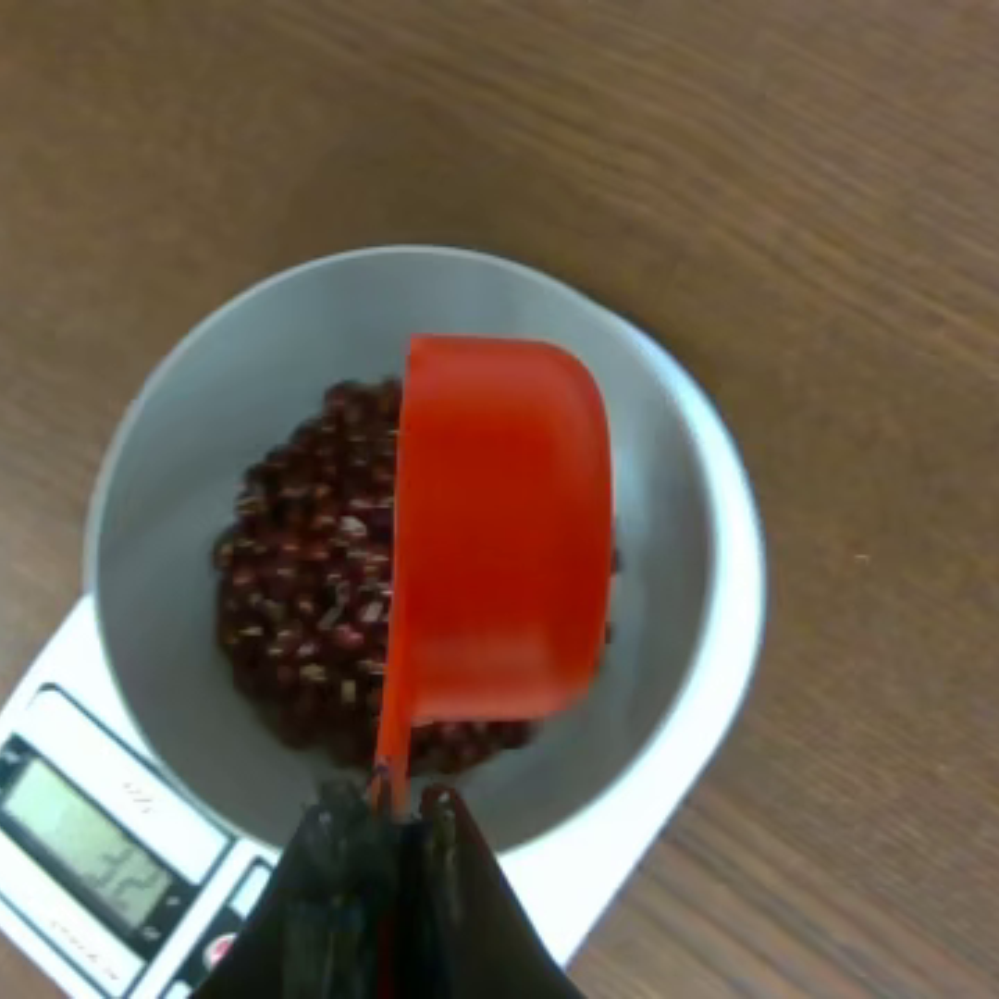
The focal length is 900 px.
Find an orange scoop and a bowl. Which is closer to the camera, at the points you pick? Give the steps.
Orange scoop: at (506, 475), depth ≈ 10.9 cm
Bowl: at (314, 331), depth ≈ 19.6 cm
Comparison: 10.9 < 19.6
Closer: orange scoop
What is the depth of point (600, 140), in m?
0.272
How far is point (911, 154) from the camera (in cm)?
25.7
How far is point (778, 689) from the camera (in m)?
0.234
